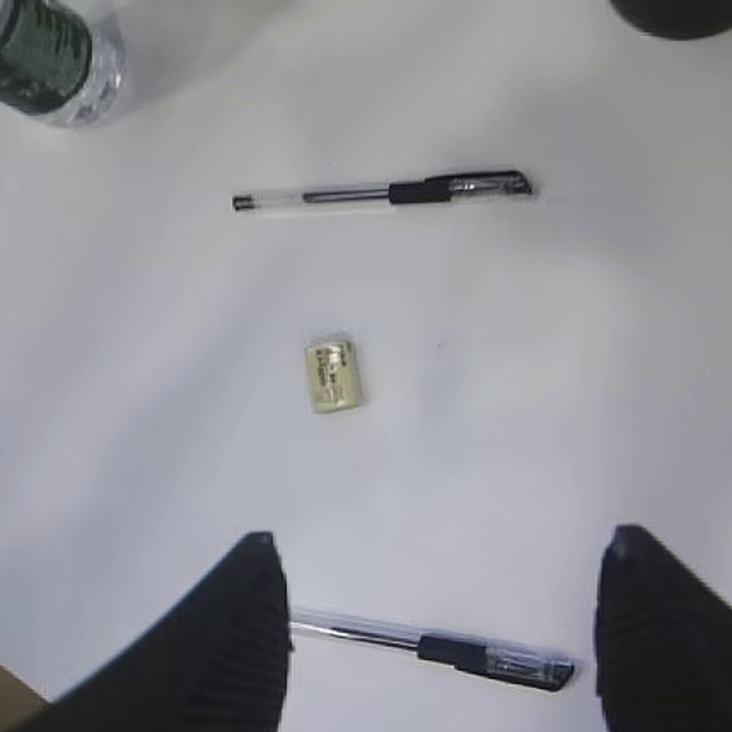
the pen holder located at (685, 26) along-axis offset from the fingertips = 0.297 metres
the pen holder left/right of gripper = Right
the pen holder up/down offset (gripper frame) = 0.060 metres up
